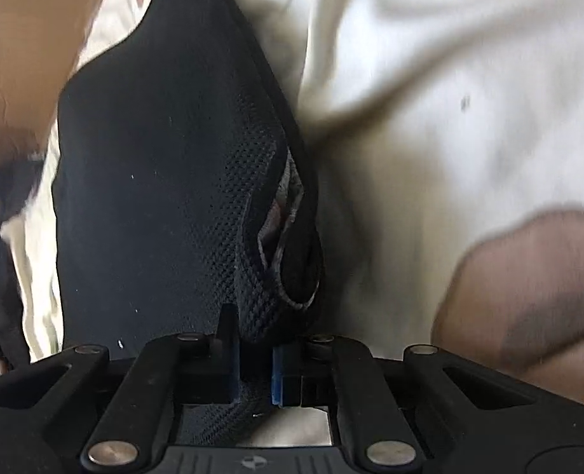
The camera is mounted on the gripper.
Distance of the spot at (532,346) relative to the spot at (473,415)? I need it in metres. Tell me briefly.
The distance is about 0.048 m.

Looking at this photo, is the spot at (197,352) or the spot at (370,409) farther from where the picture was taken? Tell me briefly.
It would be the spot at (197,352).

Could you work out the distance between the spot at (370,409) and the spot at (452,473)? I need it in metres. Tell me briefly.
Around 0.019 m, point to point.

Find the distance between the spot at (532,346) and the camera. I need it in metres. Tell me briefly.
The spot at (532,346) sits about 0.101 m away.

What's the depth to the spot at (583,18)? I need it in metres. Tell me briefly.
Approximately 0.090 m.

From where the camera sits, does the spot at (479,51) lie nearer than the spot at (473,415)? Reply YES or NO.
NO

Is the spot at (452,473) at less than 0.1 m from the camera? Reply YES or NO.
YES

